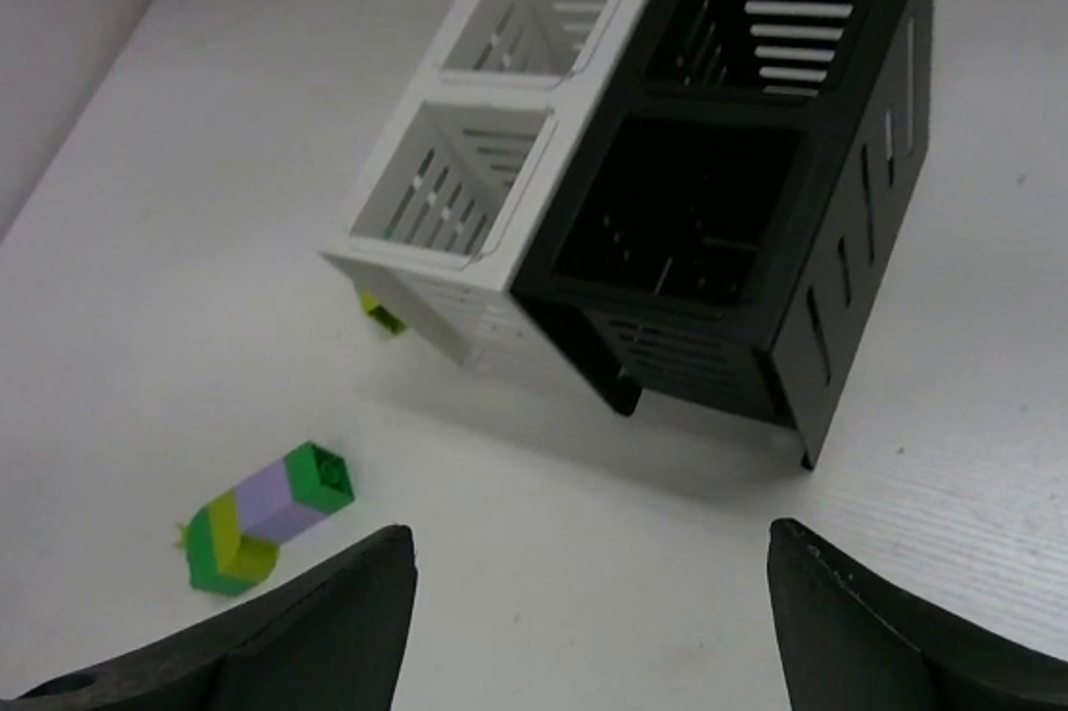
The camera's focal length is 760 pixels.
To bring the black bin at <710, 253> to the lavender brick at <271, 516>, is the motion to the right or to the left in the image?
left
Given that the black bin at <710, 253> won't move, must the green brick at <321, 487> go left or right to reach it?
right
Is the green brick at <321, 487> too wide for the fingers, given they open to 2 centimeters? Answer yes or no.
Yes
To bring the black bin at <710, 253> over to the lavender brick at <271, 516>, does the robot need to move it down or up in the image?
down
